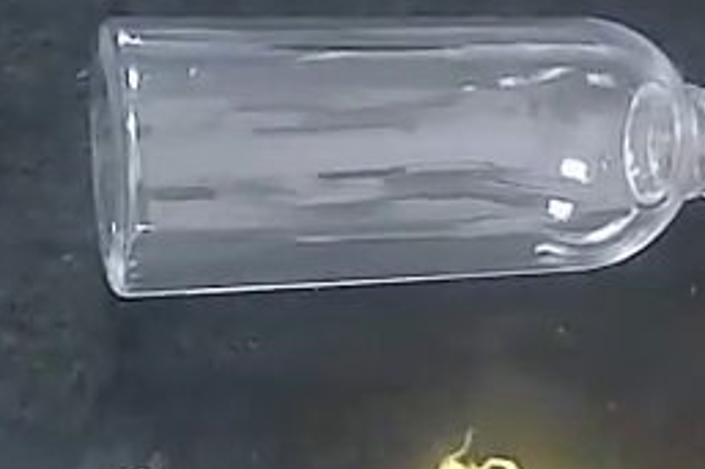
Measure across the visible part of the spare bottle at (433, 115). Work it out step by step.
True size ≈ 4.5 cm
Endpoints: (433, 20), (433, 281)
Size in pixels = 281 - 20 = 261 px
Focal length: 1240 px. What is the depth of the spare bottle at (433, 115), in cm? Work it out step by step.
Depth = focal length × true size / size in pixels = 1240 × 4.5 / 261 = 21.4 cm
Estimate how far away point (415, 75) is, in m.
0.201
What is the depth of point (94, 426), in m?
0.200
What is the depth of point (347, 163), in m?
0.193
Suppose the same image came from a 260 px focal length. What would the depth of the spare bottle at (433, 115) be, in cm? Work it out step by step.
Depth = focal length × true size / size in pixels = 260 × 4.5 / 261 = 4.5 cm
